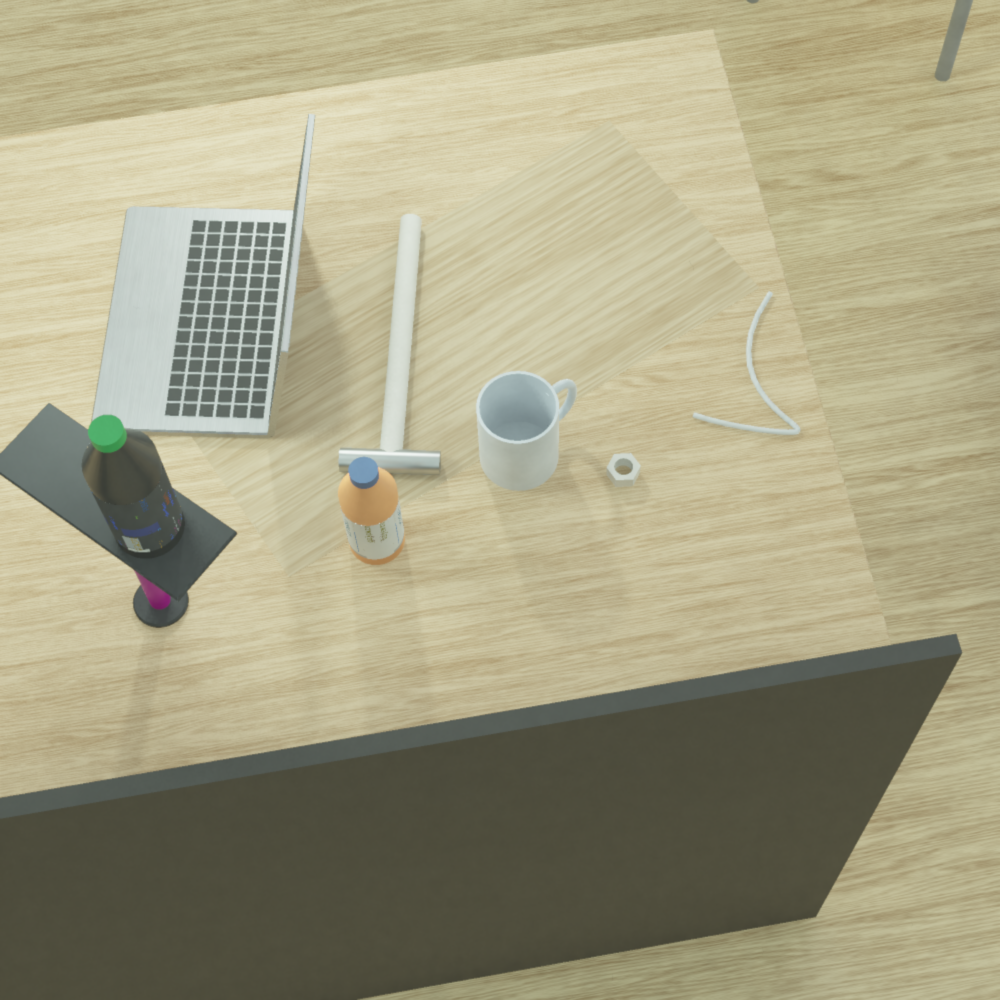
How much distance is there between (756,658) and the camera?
1899 mm

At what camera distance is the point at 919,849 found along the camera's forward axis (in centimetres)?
265.5

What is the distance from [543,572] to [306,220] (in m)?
0.536

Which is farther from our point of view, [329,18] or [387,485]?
[329,18]

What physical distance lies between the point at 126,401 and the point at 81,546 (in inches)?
6.97

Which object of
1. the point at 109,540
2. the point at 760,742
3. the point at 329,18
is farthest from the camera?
the point at 329,18

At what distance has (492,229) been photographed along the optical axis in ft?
7.040

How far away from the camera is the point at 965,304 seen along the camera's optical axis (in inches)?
120.78

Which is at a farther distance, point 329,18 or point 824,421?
point 329,18

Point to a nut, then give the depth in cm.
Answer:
(624,461), 199.4 cm

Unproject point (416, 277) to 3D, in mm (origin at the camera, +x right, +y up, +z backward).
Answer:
(-96, 257, -2101)

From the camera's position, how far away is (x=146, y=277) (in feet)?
6.931

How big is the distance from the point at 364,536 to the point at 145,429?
30.8 cm

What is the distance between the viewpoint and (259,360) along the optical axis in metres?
2.059

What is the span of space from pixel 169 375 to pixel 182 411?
5.1 cm

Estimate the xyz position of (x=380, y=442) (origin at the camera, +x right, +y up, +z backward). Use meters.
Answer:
(-0.132, 0.063, -2.007)

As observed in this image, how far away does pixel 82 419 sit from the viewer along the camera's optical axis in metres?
2.044

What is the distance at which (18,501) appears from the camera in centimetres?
200.0

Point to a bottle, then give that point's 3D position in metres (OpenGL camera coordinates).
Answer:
[132, 488], at (-0.317, 0.010, -1.569)
